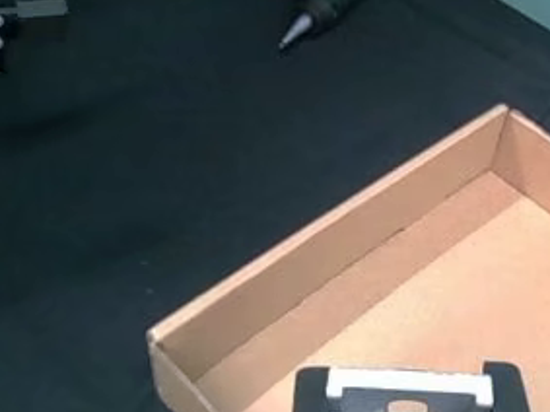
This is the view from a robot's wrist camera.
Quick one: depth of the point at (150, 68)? 42.6 cm
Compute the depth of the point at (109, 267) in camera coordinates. 33.6 cm
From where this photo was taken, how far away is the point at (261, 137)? 39.5 cm
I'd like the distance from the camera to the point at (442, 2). 48.5 cm
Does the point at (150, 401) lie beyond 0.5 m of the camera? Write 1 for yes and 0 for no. 0
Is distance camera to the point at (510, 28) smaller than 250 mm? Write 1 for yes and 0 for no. 0
